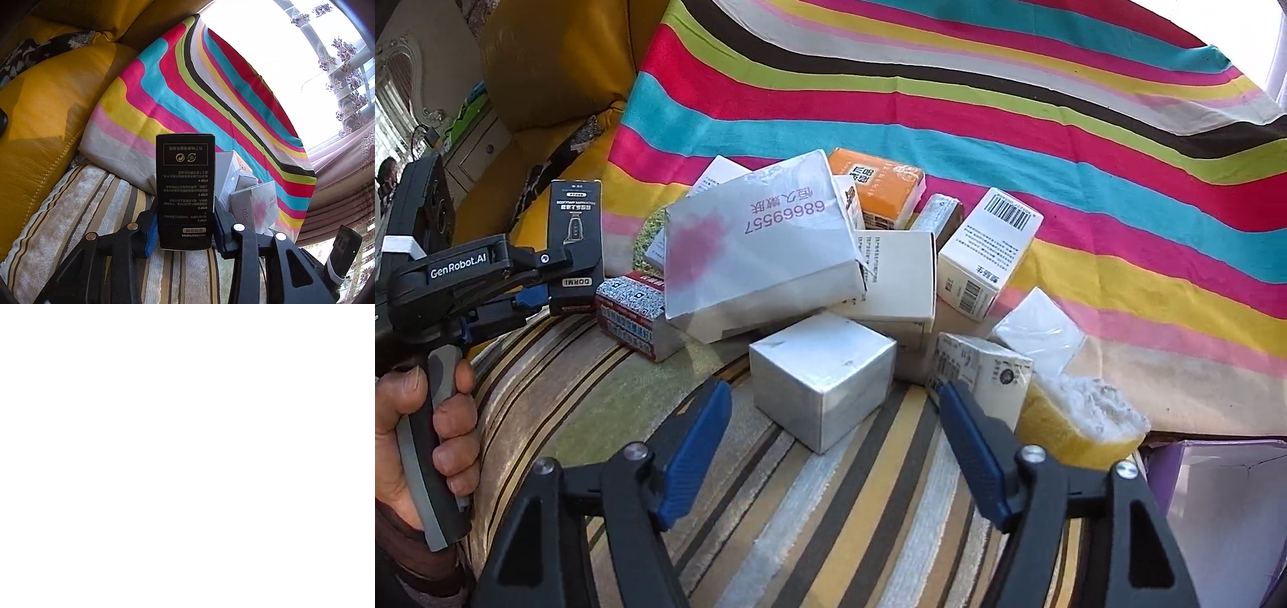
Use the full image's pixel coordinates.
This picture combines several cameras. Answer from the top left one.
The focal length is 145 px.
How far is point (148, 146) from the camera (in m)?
0.199
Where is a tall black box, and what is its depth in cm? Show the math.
Location: (185, 192)
Endpoints: (156, 192), (214, 192)
Span in pixels = 214 − 156 = 58 px
True span ≈ 3.7 cm
Distance = focal length × true span / span in pixels = 145 × 3.7 / 58 = 9.2 cm
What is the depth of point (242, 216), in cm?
16.3
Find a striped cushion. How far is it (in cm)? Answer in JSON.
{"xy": [94, 210], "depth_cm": 9.7}
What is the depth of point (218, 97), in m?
0.412
